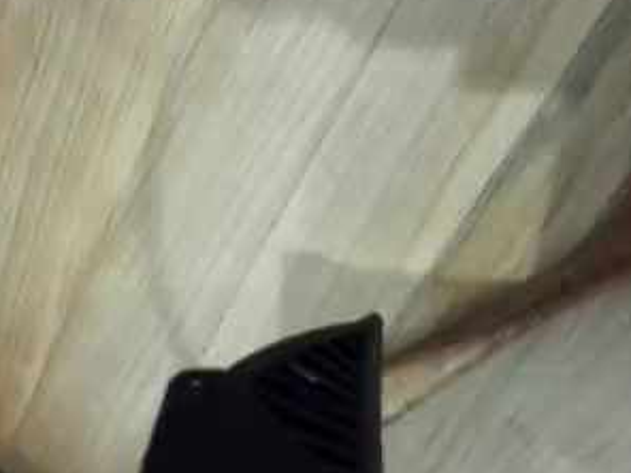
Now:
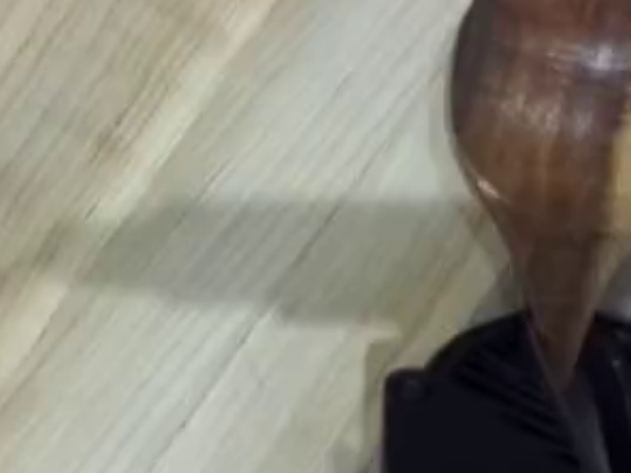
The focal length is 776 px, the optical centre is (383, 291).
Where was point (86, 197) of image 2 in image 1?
[163, 9]
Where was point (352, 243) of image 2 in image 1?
[415, 35]
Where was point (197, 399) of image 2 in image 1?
[283, 197]
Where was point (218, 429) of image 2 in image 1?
[305, 223]
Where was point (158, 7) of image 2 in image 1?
out of view
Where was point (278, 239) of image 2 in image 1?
[342, 37]
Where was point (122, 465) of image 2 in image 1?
[228, 257]
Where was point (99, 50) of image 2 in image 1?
out of view
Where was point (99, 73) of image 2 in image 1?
out of view
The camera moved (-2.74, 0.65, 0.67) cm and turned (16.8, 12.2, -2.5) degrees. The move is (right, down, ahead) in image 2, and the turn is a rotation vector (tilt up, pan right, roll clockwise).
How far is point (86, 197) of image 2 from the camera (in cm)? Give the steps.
Same point in image 1: (163, 9)
Lens distortion: small
With the camera's turn undone = (163, 9) rotated by (-16.8, -12.2, 2.5) degrees = (-1, 223)
Shift in x = -1 − 86 = -87 px
Pixels from centre = -1 − 383 = -384 px
Depth = (focal length × move right − pixels from centre × move ahead) ÷ shift = (776 × (-2.74) − (-384) × 0.67) ÷ (-87) = (-2126.24 − (-257.28)) ÷ (-87) = -1868.96 ÷ (-87) = 21.5 cm
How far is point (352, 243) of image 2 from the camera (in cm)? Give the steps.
Same point in image 1: (415, 35)
Lens distortion: small
With the camera's turn undone = (415, 35) rotated by (-16.8, -12.2, 2.5) degrees = (256, 268)
Shift in x = 256 − 352 = -96 px
Pixels from centre = 256 − 383 = -127 px
Depth = (focal length × move right − pixels from centre × move ahead) ÷ shift = (776 × (-2.74) − (-127) × 0.67) ÷ (-96) = (-2126.24 − (-85.09)) ÷ (-96) = -2041.15 ÷ (-96) = 21.3 cm
